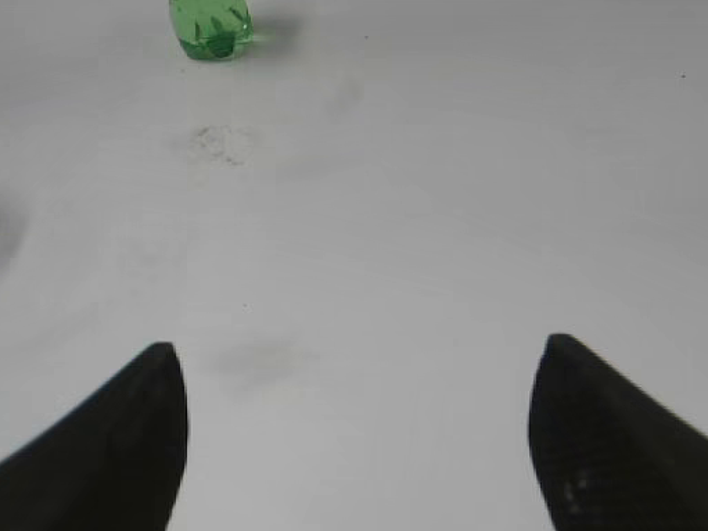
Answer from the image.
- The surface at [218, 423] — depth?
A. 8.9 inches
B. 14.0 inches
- B.
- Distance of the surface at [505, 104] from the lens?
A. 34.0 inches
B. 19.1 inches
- B.
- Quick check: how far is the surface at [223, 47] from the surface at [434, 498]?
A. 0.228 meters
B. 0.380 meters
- B.
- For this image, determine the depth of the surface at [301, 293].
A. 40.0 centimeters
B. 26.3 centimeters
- A.
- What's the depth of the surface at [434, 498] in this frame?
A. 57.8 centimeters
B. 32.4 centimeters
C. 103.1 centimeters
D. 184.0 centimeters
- B.
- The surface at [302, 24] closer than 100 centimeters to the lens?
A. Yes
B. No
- A.
